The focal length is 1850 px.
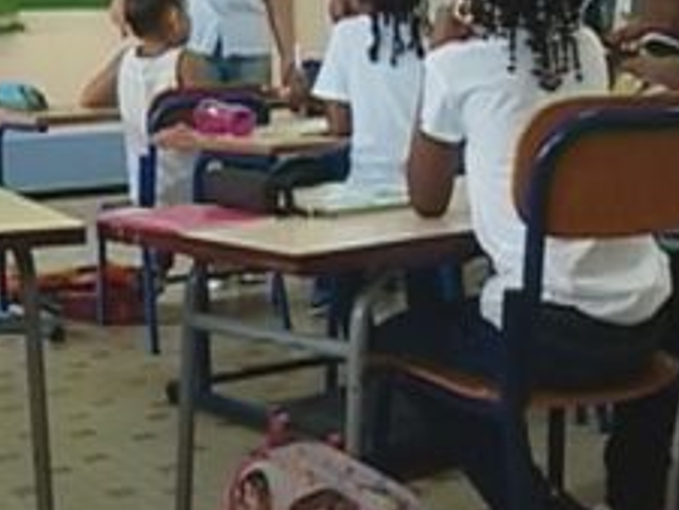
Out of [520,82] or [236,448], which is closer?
[520,82]

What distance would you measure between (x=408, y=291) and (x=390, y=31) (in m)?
1.23

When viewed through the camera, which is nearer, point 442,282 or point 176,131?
point 442,282

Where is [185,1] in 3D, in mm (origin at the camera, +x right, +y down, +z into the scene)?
(-468, -771, 5589)

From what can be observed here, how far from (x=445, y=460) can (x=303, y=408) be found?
0.75 meters

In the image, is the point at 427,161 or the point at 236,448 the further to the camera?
the point at 236,448

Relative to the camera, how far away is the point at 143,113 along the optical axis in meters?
5.31

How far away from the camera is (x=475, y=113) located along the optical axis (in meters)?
2.70

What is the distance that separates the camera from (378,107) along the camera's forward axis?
4437 millimetres

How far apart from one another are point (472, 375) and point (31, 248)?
2.26ft

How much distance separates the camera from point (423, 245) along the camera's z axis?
2.66 m

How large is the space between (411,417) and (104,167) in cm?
636

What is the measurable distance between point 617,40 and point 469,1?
1760 millimetres

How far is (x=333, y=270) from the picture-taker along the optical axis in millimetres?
2569

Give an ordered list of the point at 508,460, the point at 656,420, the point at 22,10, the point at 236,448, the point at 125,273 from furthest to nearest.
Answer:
1. the point at 22,10
2. the point at 125,273
3. the point at 236,448
4. the point at 656,420
5. the point at 508,460

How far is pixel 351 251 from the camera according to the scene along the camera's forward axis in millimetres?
2568

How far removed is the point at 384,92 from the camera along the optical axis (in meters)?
4.43

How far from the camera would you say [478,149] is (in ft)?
8.82

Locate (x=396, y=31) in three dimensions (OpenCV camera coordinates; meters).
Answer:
(0.14, -0.55, 4.52)

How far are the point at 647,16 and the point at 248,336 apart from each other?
1818 mm

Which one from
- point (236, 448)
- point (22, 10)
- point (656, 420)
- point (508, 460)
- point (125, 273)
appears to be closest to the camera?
point (508, 460)

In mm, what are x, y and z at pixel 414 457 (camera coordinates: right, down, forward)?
(130, 348, 3235)

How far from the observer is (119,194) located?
934 cm
